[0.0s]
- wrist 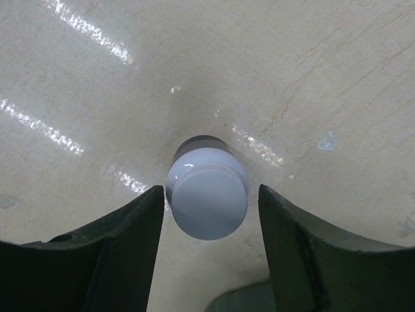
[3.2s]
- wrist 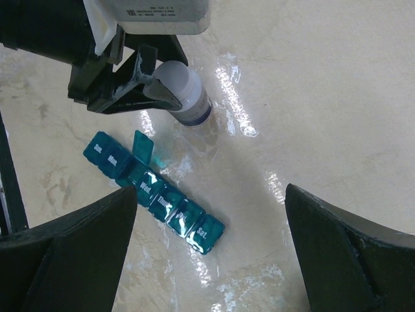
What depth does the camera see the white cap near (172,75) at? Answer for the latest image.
It's about 24.4 cm away.

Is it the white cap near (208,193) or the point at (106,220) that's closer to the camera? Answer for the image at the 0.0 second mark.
The point at (106,220) is closer to the camera.

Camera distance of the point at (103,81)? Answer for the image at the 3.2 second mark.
I'd say 17.8 cm.

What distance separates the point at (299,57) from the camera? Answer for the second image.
About 31.6 cm.

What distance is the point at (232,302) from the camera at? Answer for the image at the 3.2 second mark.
It's roughly 28.6 cm from the lens.

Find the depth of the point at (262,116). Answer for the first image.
Somewhere near 21.0 cm.

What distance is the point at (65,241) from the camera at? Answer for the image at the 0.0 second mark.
Close to 6.8 cm.

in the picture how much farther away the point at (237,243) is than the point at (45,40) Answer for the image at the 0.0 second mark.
Close to 4.9 cm.

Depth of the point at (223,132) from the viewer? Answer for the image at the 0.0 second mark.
Approximately 21.0 cm.

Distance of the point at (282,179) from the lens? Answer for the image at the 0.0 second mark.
The point at (282,179) sits about 22.3 cm away.

